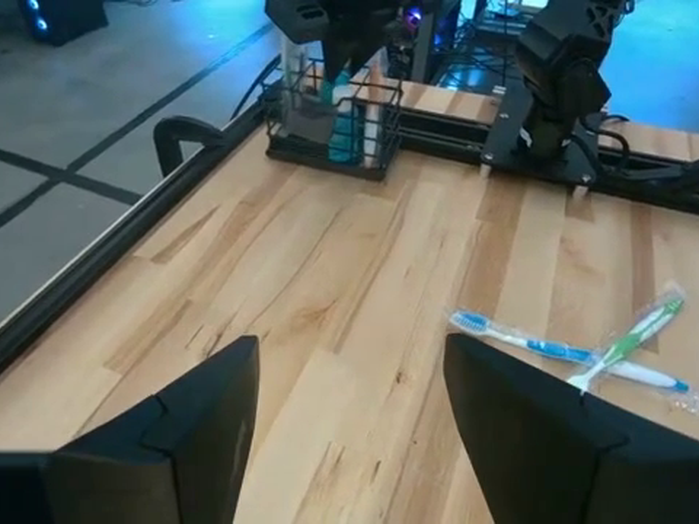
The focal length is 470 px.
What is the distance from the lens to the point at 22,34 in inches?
118.97

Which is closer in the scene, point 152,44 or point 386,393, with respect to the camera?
point 386,393

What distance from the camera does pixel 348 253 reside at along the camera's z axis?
479mm

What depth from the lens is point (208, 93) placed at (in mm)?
2513

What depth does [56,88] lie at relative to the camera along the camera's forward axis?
2.52 m

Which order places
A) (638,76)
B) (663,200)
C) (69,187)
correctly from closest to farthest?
(663,200) → (69,187) → (638,76)

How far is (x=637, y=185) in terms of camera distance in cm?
54.3

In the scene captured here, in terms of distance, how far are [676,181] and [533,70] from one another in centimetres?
19.7

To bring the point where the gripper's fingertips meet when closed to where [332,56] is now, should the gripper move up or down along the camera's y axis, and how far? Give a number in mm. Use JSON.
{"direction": "up", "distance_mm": 223}

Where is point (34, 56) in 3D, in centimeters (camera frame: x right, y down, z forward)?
(-197.7, -129.4, 280.0)

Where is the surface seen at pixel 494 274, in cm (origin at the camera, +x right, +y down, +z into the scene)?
(13.8, 1.2, 46.5)

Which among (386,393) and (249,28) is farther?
(249,28)

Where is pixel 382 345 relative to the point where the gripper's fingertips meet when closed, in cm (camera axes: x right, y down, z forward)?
(2.5, 5.1, 29.2)

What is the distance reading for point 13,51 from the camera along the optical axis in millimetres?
2840

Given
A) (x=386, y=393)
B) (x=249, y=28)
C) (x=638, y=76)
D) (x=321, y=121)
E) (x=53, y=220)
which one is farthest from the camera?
(x=249, y=28)

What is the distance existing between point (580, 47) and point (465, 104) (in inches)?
9.71

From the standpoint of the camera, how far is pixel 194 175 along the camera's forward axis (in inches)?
21.66

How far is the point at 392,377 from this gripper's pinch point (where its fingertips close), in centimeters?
28.2

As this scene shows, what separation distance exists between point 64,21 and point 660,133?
3.48 metres

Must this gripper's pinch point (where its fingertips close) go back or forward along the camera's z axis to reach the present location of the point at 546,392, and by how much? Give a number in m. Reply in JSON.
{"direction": "back", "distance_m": 0.032}

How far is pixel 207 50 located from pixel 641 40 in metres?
2.72

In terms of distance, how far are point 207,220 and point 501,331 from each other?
0.32 metres

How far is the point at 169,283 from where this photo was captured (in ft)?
1.45

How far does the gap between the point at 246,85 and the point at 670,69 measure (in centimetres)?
238.4

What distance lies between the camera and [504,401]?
3.21 inches

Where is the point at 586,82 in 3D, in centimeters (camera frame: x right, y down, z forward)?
(23.4, -17.9, 48.6)

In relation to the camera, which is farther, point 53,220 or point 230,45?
point 230,45
